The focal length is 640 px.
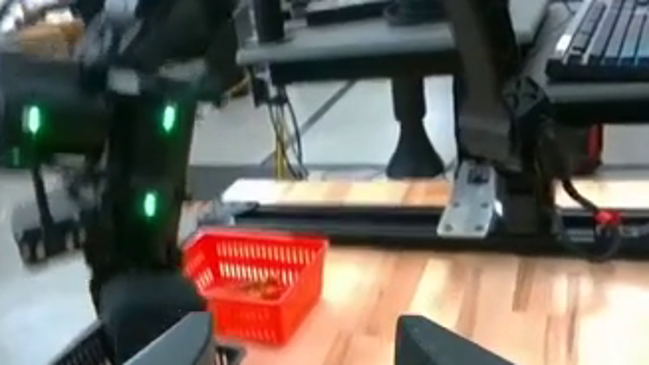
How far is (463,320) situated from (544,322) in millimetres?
66

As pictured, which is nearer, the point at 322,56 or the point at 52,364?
the point at 52,364

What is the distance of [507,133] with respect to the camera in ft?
1.96

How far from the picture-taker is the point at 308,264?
59.8 centimetres

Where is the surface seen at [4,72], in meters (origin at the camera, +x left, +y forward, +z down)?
(0.183, 0.355, -0.064)

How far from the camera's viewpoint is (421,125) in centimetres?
286.1

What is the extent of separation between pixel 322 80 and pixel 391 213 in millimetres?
380

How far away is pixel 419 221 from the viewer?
73.2 cm

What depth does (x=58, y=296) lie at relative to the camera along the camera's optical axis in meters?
2.39

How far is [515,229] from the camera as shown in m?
0.67

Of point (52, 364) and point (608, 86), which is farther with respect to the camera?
point (608, 86)

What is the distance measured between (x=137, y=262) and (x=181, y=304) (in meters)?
0.05

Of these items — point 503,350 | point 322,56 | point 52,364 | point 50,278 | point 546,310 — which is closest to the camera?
point 52,364

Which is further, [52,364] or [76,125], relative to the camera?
[52,364]

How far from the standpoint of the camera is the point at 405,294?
628mm

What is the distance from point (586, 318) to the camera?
22.08 inches

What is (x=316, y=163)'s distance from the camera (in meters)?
3.15

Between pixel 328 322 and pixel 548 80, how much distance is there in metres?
0.51

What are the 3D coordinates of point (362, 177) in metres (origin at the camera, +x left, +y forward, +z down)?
(-0.157, 2.900, -0.017)

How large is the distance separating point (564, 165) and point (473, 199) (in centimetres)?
12.2

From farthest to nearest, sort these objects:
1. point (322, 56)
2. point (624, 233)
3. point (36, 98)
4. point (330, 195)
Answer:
point (322, 56) > point (330, 195) > point (624, 233) > point (36, 98)

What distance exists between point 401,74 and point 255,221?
0.36 m

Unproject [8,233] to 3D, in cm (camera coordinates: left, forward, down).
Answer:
(155.8, 300.6, 24.7)
